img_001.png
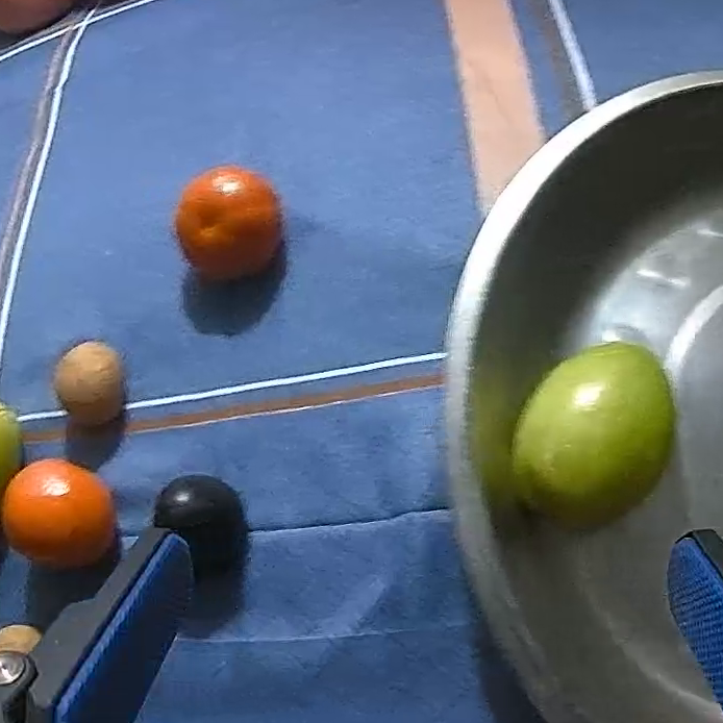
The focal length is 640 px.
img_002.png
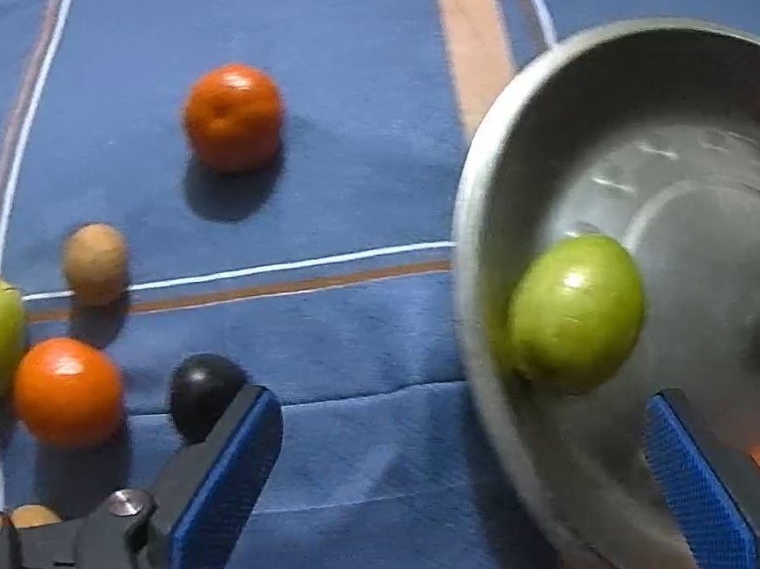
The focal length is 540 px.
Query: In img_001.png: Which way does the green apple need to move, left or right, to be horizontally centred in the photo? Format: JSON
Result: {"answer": "left"}
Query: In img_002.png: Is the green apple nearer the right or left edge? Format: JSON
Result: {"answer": "right"}
